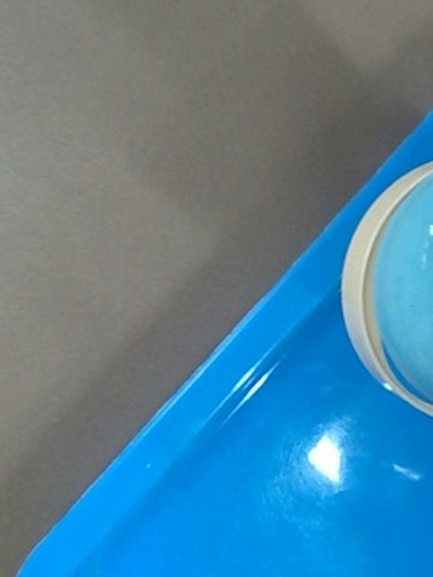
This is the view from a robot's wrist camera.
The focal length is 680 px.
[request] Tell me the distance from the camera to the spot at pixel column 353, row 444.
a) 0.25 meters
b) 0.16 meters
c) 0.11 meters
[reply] a)
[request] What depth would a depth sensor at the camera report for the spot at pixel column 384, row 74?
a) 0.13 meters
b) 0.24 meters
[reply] b)
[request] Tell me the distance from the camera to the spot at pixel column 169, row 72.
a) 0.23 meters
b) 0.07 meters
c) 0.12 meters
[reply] a)
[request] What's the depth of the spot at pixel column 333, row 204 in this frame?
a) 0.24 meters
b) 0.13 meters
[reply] a)
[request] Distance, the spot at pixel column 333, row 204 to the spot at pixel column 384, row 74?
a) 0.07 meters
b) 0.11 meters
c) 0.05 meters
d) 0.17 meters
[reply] c)
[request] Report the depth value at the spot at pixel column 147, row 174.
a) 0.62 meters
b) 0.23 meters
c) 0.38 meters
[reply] b)
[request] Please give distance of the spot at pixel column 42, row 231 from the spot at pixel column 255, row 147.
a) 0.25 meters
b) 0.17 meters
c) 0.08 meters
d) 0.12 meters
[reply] c)
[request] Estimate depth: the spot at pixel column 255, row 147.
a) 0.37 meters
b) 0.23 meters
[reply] b)
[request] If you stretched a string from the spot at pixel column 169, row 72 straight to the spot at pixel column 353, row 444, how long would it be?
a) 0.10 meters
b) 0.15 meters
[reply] b)
